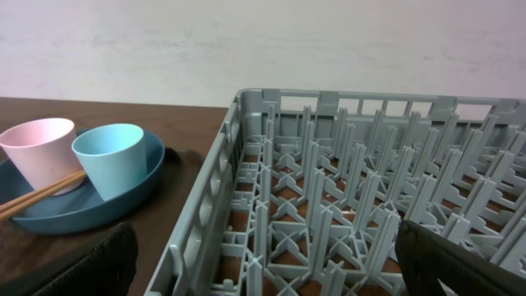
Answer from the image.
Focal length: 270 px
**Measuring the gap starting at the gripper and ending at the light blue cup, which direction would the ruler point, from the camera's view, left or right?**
Left

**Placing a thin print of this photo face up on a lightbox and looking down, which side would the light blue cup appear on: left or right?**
Left

